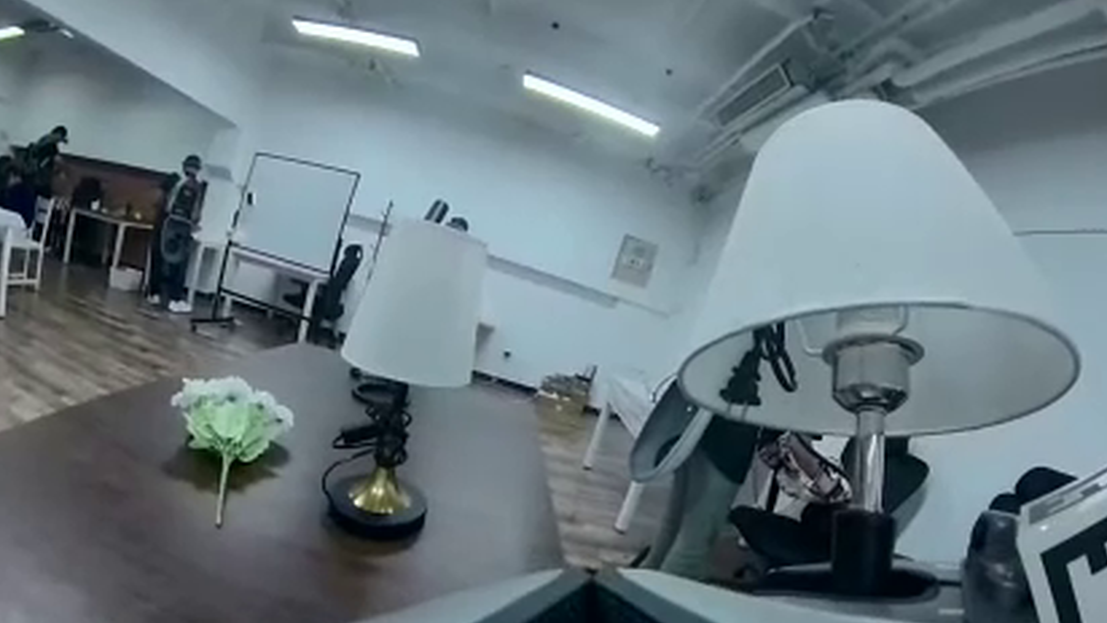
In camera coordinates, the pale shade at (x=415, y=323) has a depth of 40.1 centimeters.
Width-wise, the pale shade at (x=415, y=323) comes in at 12.5 centimeters.
